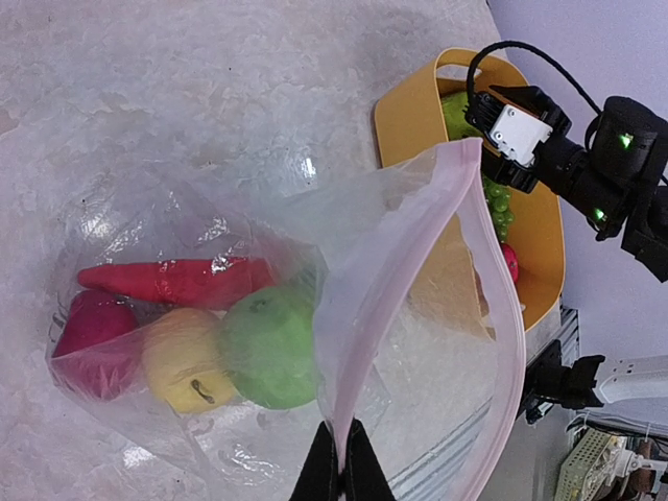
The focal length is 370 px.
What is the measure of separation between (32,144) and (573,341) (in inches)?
38.33

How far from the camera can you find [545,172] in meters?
0.325

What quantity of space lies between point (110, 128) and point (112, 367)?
197 millimetres

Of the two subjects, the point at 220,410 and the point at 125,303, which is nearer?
the point at 125,303

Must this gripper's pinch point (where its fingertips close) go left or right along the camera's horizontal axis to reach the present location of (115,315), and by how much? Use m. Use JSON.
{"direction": "left", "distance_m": 0.158}

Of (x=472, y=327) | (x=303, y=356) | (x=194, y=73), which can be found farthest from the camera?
(x=472, y=327)

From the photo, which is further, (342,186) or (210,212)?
(342,186)

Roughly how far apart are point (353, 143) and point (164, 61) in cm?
21.6

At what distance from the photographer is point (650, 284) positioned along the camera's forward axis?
542 millimetres

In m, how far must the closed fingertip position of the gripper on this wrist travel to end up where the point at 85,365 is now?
0.205

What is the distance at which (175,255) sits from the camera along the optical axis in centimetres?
29.8

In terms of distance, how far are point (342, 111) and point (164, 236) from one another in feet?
0.757

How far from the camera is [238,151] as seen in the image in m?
0.328

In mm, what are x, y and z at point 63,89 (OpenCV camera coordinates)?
(-239, -142, 240)

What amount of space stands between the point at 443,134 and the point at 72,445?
17.31 inches

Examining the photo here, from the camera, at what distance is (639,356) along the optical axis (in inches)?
23.08

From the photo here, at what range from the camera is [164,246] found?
29.2cm

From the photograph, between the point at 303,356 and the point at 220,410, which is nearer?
the point at 303,356

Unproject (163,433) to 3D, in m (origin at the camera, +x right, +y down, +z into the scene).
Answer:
(-0.155, 0.165, 0.281)

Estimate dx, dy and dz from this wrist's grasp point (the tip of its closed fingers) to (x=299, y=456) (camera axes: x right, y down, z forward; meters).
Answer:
(-0.039, 0.166, 0.253)

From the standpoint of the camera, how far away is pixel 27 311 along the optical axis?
0.745ft

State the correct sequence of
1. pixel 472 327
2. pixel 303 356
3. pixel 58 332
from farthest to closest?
pixel 472 327
pixel 58 332
pixel 303 356

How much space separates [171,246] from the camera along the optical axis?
11.62 inches

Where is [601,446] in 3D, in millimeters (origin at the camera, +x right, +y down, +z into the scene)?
(689, 503, 683)

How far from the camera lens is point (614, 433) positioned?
24.70 inches

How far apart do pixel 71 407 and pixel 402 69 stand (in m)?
0.526

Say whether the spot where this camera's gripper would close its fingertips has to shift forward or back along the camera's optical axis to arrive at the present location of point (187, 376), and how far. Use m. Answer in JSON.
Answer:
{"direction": "forward", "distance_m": 0.127}
